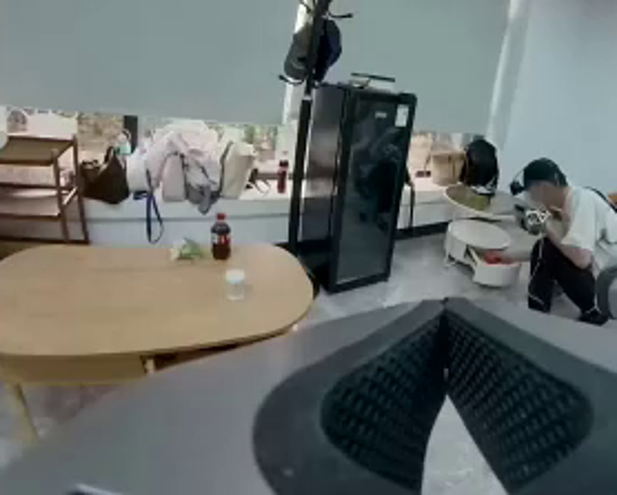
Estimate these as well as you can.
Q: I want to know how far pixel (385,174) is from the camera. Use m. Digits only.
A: 1.63
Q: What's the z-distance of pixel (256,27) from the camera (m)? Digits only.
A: 1.63
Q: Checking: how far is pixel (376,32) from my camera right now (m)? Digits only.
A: 1.74
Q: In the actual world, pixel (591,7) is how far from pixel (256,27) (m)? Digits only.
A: 3.11
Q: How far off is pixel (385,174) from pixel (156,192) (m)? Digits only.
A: 1.17
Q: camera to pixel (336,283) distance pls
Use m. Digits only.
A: 1.84
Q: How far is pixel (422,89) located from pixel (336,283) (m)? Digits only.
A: 1.41
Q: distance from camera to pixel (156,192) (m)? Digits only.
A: 1.78
